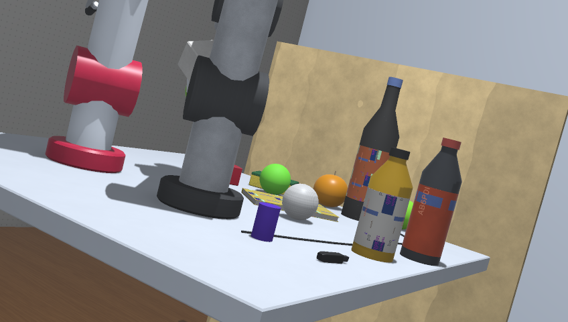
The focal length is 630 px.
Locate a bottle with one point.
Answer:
(384, 209)

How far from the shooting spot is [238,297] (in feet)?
1.972

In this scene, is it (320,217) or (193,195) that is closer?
(193,195)

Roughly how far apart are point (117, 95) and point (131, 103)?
0.028 metres

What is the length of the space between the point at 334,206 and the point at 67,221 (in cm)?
74.3

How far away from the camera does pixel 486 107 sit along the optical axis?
159.2 centimetres

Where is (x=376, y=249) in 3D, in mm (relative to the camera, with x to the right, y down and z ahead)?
(137, 131, 939)

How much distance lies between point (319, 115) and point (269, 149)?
195 mm

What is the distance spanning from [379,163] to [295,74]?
686 millimetres

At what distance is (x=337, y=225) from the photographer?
1.168 m

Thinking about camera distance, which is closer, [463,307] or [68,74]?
[68,74]

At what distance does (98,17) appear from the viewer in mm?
1070

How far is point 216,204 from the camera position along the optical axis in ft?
3.083

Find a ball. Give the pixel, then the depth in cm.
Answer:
(274, 179), 132.1 cm

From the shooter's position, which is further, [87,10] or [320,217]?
[87,10]

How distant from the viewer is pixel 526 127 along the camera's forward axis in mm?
1538

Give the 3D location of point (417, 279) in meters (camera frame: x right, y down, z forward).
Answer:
(0.196, 0.173, 0.929)

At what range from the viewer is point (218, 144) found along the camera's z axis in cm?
95.4

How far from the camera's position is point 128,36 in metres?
1.077

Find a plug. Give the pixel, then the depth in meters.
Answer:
(331, 257), 0.844 meters
